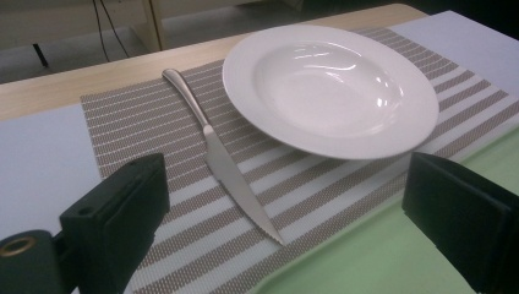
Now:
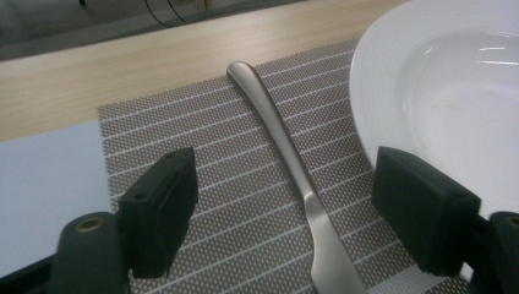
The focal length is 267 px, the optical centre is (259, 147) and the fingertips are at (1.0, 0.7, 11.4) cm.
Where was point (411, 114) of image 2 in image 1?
[265, 85]
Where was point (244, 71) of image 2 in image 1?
[172, 73]
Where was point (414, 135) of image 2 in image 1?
[265, 94]
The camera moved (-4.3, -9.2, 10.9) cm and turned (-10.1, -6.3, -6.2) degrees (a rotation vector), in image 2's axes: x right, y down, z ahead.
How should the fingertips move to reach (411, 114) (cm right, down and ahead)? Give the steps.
Match in image 1: (265, 85)
Lens distortion: small
Without the rotation = (265, 85) rotated by (10.1, 6.3, 6.2) degrees = (306, 35)
Shift in x = 306 − 411 = -105 px
Pixels from centre = 306 − 259 = 47 px
Depth = (focal length × move right − pixels from centre × move ahead) ÷ shift = (267 × (-4.3) − 47 × 10.9) ÷ (-105) = (-1148.1 − 512.3) ÷ (-105) = -1660.4 ÷ (-105) = 15.8 cm
Right of the camera = (x − centre x) × depth ÷ focal length = (411 − 259) × 15.8 ÷ 267 = 9.0 cm
Down from the camera = (y − centre y) × depth ÷ focal length = (114 − 147) × 15.8 ÷ 267 = -2.0 cm
Offset = (right, down, depth) − fingertips = (9.0, -2.0, 15.8) − (1.0, 0.7, 11.4) = (8.0, -2.7, 4.4) cm
Between the fingers? no
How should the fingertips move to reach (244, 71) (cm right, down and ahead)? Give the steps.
Match in image 1: (172, 73)
Lens distortion: small
Without the rotation = (172, 73) rotated by (10.1, 6.3, 6.2) degrees = (210, 14)
Shift in y = 14 − 71 = -57 px
Pixels from centre = 14 − 147 = -133 px
Depth = (focal length × move down − pixels from centre × move ahead) ÷ shift = (267 × (-9.2) − (-133) × 10.9) ÷ (-57) = (-2456.4 − (-1449.7)) ÷ (-57) = -1006.7 ÷ (-57) = 17.7 cm
Right of the camera = (x − centre x) × depth ÷ focal length = (244 − 259) × 17.7 ÷ 267 = -1.0 cm
Down from the camera = (y − centre y) × depth ÷ focal length = (71 − 147) × 17.7 ÷ 267 = -5.0 cm
Offset = (right, down, depth) − fingertips = (-1.0, -5.0, 17.7) − (1.0, 0.7, 11.4) = (-2.0, -5.7, 6.3) cm
Between the fingers? no
